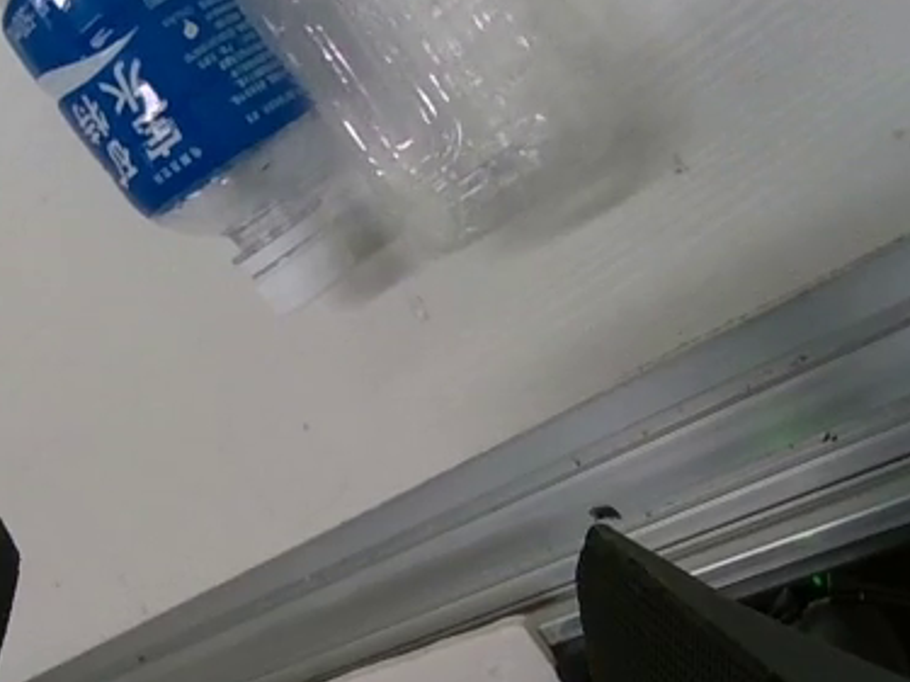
Input: is the blue label at (124, 23) on the gripper's right side
Output: No
Input: How far past the fingertips, in the pointing direction, is the blue label at (124, 23), in cm?
Output: ~15.2 centimeters
